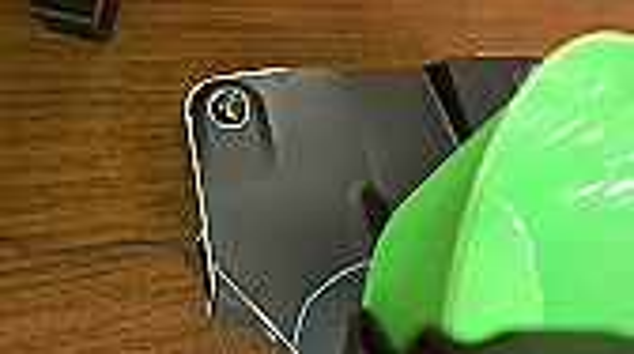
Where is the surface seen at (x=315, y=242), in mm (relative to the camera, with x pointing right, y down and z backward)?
(-2, 83, -429)

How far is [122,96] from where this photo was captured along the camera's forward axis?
1.852 ft

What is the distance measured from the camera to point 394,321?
12.4cm

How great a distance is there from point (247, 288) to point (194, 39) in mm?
442

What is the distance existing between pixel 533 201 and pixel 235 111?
1.197 feet

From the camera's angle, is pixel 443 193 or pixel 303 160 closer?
pixel 443 193

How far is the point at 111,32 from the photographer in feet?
2.458

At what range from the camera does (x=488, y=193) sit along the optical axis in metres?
0.177

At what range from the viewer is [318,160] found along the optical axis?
0.466 metres

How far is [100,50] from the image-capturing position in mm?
635

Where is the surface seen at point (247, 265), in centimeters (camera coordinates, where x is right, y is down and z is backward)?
(-8.2, 10.5, -40.4)

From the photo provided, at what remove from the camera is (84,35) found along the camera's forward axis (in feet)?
2.357

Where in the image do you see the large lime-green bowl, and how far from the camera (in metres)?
(530, 216), 0.179 metres

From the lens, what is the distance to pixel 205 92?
457 mm

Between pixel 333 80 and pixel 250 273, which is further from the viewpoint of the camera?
pixel 333 80

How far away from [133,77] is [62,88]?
0.155 metres

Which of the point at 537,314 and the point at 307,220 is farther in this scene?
the point at 307,220

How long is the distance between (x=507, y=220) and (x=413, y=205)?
0.216 ft
